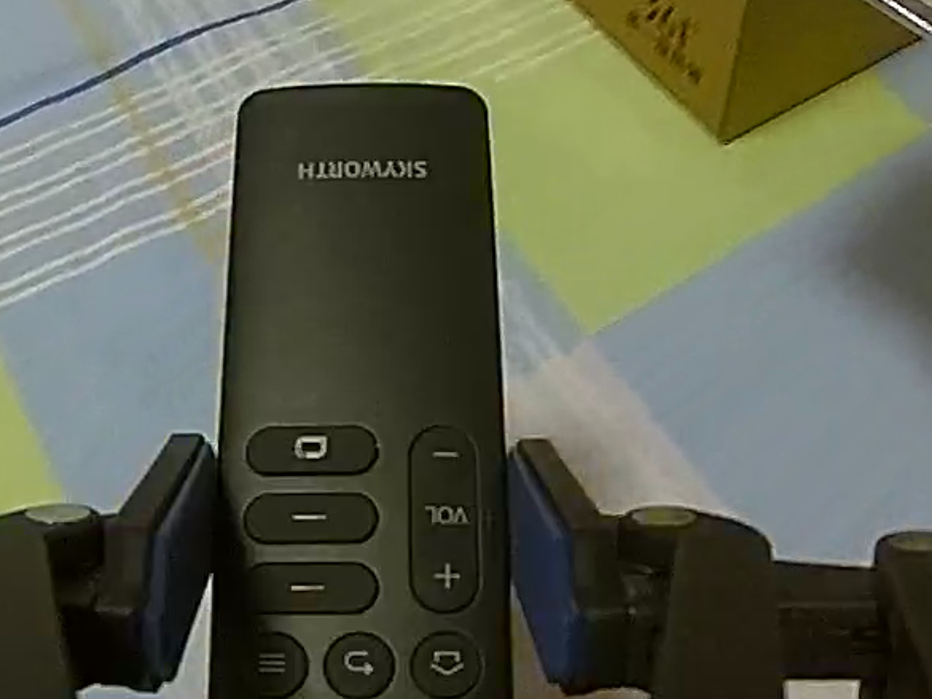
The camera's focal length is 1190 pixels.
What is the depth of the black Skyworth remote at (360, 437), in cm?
15.7
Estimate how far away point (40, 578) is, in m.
0.089
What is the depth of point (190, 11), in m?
0.422
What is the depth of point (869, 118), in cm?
37.1
